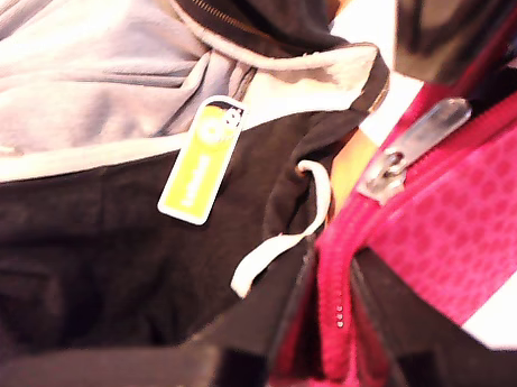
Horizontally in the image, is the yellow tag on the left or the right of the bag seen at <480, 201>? Left.
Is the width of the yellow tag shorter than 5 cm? Yes.
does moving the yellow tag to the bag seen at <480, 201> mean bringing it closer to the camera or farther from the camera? Closer.
